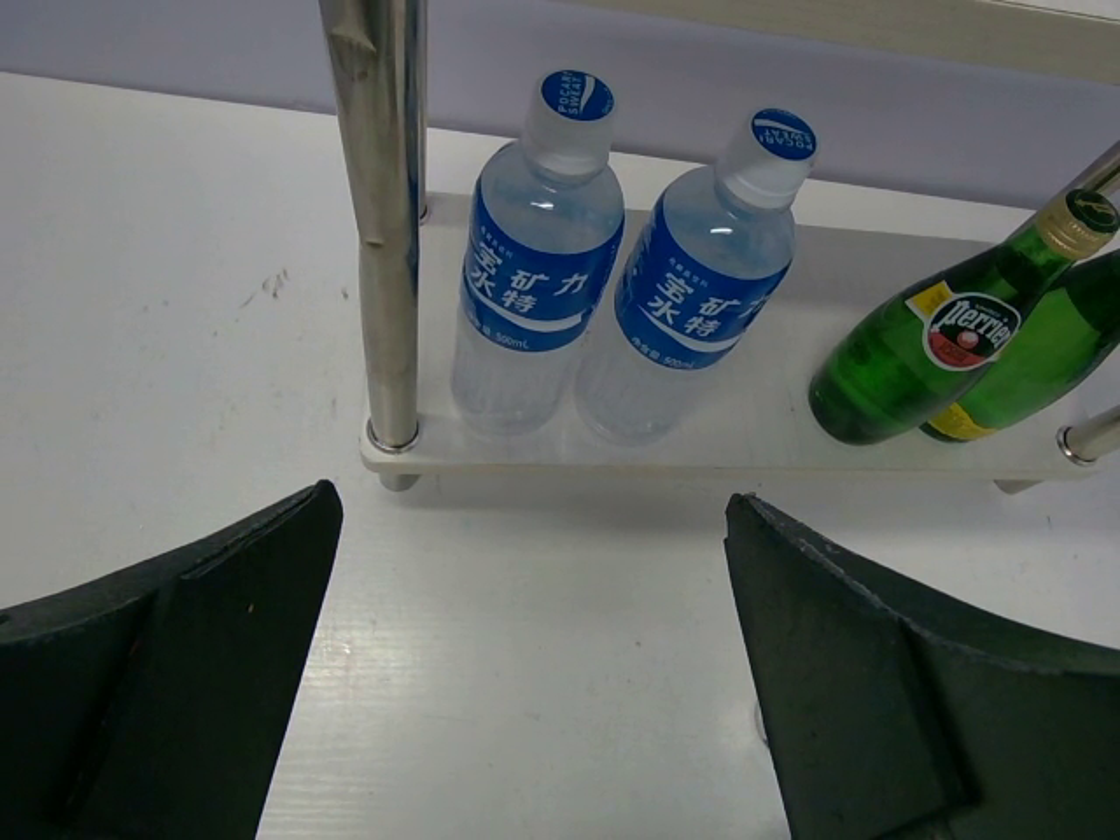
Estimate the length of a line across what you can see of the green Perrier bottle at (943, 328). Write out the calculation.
True span ≈ 18.5 cm
Endpoints: (828, 433), (1094, 193)
Apparent span = √((1094 - 828)² + (433 - 193)²) = 358 px
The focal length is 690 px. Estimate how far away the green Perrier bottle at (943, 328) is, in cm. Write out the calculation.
Depth = focal length × true span / apparent span = 690 × 18.5 / 358 = 35.7 cm
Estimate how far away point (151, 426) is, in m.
0.43
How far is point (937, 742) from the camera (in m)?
0.07
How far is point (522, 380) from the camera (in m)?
0.34
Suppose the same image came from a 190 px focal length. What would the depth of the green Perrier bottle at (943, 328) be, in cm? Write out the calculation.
Depth = focal length × true span / apparent span = 190 × 18.5 / 358 = 9.8 cm
